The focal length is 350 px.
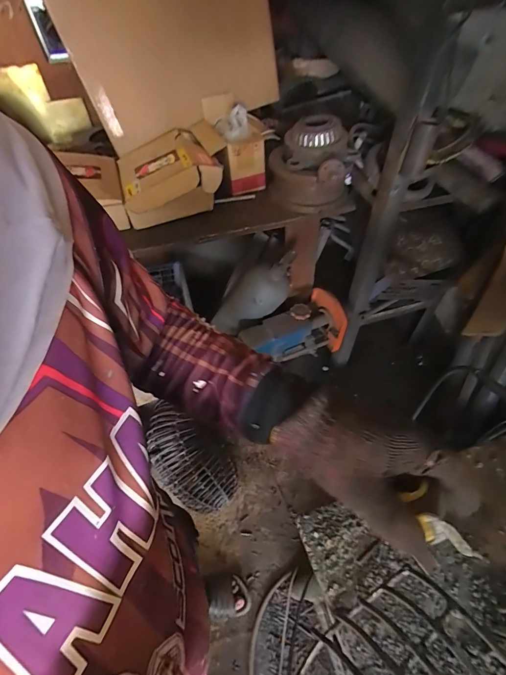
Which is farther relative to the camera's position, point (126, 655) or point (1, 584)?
point (126, 655)

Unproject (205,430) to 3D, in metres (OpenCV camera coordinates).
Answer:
(-0.164, 0.323, 1.200)

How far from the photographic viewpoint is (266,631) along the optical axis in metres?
1.000

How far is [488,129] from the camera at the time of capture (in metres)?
1.206

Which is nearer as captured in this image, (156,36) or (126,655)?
(126,655)

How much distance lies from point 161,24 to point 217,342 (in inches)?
37.24

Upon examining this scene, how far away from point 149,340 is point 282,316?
34.87 inches

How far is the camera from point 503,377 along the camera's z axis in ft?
3.766

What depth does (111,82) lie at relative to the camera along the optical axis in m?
0.955

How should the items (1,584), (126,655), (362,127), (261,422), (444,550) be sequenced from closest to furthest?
(1,584) → (126,655) → (261,422) → (444,550) → (362,127)

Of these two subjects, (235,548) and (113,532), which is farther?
(235,548)

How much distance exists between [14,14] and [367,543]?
1888 millimetres

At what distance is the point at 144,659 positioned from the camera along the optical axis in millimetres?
221

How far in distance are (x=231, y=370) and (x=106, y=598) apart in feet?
0.593

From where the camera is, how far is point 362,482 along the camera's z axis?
25.3 cm

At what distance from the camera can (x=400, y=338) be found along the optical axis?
165.4 centimetres

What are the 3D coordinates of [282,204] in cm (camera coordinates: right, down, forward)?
(8.0, -36.8, 95.5)

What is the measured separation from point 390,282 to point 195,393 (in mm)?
1002

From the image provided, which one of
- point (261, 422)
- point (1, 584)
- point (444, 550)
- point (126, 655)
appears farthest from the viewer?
point (444, 550)

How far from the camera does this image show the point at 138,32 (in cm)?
87.9

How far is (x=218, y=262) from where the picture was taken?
1.709 m

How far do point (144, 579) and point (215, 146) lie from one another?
3.193 feet

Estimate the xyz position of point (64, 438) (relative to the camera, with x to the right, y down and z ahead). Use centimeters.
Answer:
(-10.2, 5.4, 18.7)
